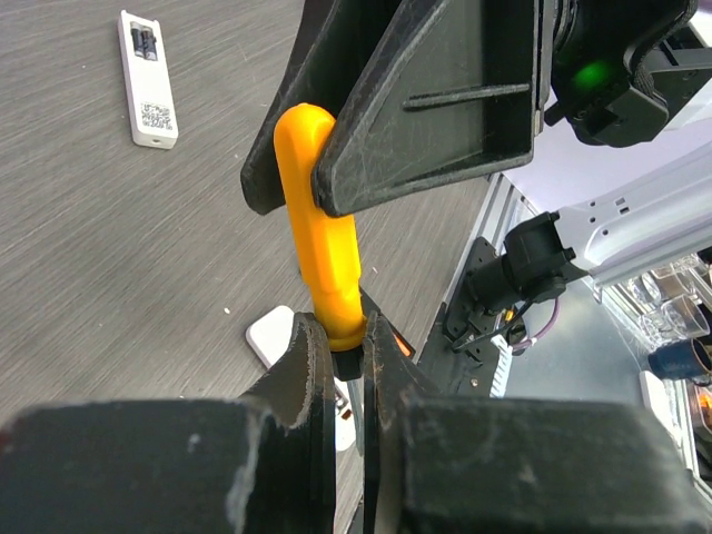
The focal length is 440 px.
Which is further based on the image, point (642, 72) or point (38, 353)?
point (38, 353)

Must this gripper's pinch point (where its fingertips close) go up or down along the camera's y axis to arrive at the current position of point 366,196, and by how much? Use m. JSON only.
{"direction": "up", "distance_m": 0.037}

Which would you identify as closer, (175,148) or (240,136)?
(175,148)

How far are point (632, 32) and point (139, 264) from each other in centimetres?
35.3

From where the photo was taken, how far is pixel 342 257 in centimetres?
12.4

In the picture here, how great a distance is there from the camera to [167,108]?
40.1 centimetres

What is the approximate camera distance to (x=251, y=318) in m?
0.384

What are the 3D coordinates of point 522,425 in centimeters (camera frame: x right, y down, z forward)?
(1.3, 1.2, 3.4)

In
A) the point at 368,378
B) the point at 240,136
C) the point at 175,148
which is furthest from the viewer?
the point at 240,136

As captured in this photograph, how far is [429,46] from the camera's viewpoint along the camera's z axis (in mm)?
118

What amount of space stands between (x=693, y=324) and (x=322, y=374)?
99.3 cm

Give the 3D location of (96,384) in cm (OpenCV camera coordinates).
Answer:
(-17.7, 7.8, 29.3)

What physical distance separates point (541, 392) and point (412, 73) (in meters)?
0.566

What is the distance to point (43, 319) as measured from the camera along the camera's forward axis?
29.2cm

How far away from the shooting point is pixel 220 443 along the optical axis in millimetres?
32

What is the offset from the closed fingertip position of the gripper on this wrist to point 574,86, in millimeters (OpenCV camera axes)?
(116, -113, 75)

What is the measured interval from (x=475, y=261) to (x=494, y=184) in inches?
8.99

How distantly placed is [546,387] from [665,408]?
1.065 feet

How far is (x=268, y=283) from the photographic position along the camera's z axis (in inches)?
16.13

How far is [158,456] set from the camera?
32mm

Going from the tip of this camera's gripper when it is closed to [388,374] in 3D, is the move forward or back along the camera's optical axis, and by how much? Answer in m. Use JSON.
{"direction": "back", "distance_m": 0.059}

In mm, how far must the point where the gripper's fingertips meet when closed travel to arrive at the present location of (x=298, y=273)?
291

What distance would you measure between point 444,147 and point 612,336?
0.795 metres

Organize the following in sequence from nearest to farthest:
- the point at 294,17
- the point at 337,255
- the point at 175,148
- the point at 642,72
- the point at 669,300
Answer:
the point at 337,255, the point at 642,72, the point at 175,148, the point at 294,17, the point at 669,300

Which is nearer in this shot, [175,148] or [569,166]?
[175,148]

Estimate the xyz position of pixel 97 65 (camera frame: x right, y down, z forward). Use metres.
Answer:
(-0.242, -0.190, 0.402)

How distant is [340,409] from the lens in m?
0.374
